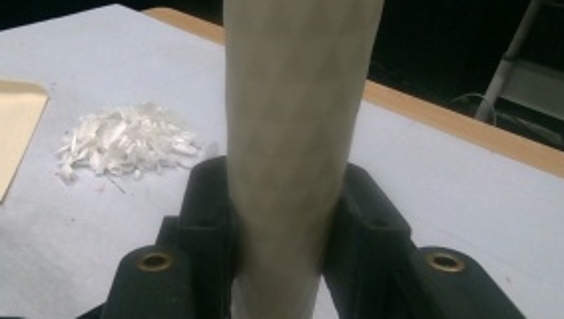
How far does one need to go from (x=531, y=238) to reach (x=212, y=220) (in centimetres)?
33.8

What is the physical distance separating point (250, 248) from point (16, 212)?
277 mm

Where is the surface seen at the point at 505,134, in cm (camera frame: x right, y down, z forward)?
(25.1, -2.7, 51.8)

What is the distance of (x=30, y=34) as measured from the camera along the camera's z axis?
55.9cm

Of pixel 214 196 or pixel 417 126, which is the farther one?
pixel 417 126

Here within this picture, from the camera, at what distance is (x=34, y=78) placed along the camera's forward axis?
46.2cm

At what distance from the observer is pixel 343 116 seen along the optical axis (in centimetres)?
7.6

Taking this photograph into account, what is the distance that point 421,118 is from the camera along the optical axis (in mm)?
525

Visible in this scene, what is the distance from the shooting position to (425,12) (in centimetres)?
180.2

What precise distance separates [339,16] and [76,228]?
0.281m

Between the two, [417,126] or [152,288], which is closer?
[152,288]

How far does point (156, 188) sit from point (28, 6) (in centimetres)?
115.0

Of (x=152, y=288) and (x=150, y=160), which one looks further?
(x=150, y=160)

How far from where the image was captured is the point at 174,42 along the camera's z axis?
1.951 feet

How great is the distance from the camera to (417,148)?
17.08 inches

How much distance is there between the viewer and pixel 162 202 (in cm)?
32.4

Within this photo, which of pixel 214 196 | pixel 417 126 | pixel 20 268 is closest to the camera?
pixel 214 196

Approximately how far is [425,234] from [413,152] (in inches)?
4.48

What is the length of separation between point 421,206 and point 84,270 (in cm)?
25.9

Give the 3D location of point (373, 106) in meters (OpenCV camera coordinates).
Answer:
(0.100, -0.058, 0.497)

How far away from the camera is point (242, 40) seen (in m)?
0.068

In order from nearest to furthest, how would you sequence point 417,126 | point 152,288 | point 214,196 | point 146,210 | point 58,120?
1. point 152,288
2. point 214,196
3. point 146,210
4. point 58,120
5. point 417,126

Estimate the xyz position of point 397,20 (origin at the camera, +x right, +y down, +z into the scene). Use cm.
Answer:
(48.5, -58.7, 192.6)
